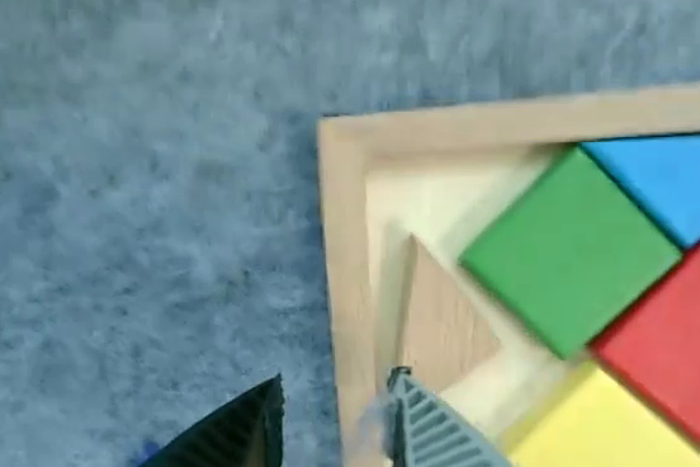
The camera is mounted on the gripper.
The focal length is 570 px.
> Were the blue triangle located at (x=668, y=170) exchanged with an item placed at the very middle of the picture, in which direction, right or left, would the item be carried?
right
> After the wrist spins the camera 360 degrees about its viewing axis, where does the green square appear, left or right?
right
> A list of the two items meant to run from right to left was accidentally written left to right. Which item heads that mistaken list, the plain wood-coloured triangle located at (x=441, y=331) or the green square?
the plain wood-coloured triangle
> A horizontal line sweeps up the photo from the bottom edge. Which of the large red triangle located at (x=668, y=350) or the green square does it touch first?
the large red triangle
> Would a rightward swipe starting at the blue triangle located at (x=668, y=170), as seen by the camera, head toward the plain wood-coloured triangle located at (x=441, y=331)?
no
